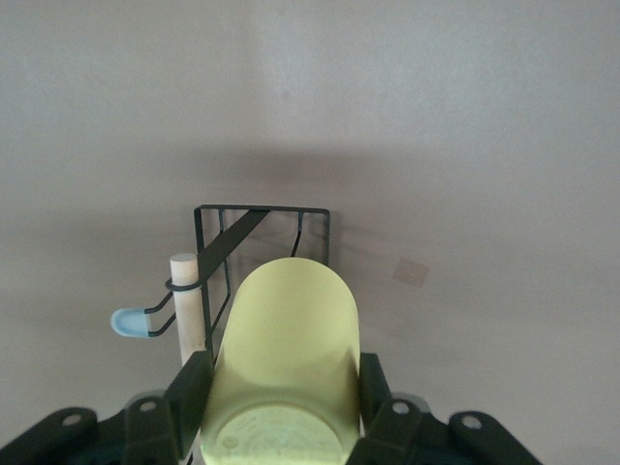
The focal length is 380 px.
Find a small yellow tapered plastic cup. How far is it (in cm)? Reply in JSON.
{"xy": [286, 363], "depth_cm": 13.0}
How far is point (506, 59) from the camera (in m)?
0.299
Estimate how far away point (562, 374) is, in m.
0.374
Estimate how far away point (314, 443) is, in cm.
12.2
